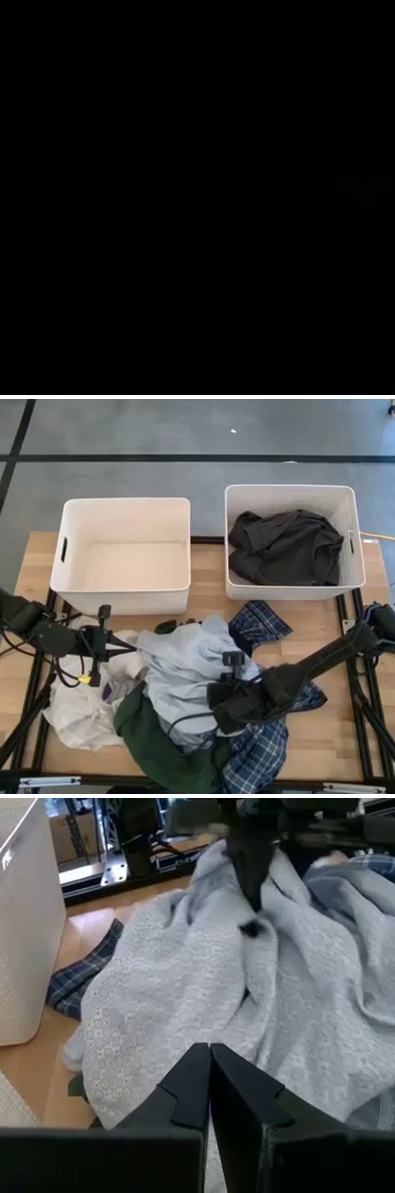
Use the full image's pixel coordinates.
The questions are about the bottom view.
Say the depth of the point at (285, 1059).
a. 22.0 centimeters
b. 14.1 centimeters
a
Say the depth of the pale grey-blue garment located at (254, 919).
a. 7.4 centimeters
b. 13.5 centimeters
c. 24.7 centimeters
c
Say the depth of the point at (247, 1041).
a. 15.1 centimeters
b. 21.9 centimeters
b
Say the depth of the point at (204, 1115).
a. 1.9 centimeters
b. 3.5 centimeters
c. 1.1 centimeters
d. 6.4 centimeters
d
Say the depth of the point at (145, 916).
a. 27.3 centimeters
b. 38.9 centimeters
a
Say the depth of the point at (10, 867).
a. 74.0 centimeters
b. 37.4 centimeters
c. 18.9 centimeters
b
